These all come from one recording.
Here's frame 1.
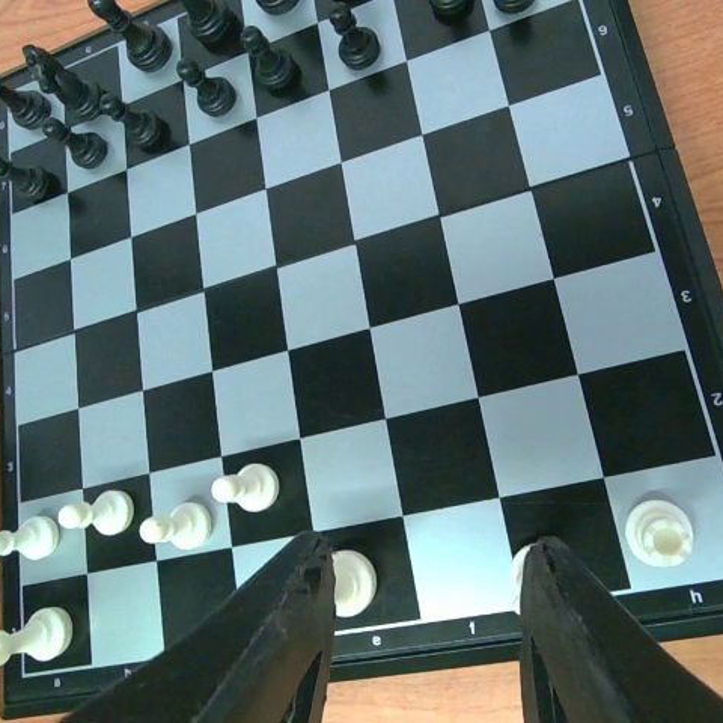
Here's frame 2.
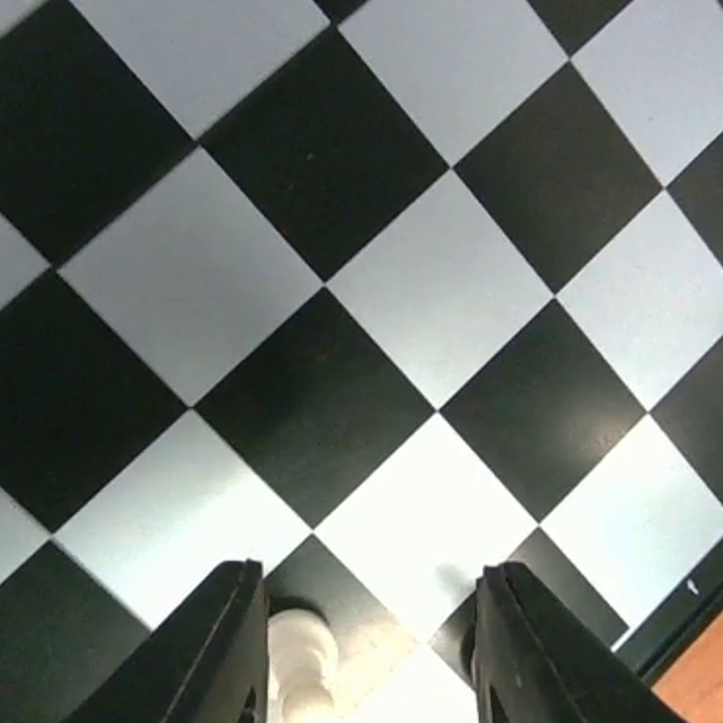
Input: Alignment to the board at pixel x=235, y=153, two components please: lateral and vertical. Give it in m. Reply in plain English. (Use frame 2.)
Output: Translate 0.02 metres to the left and 0.04 metres up.
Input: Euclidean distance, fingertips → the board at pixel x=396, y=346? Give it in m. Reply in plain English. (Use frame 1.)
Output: About 0.11 metres.
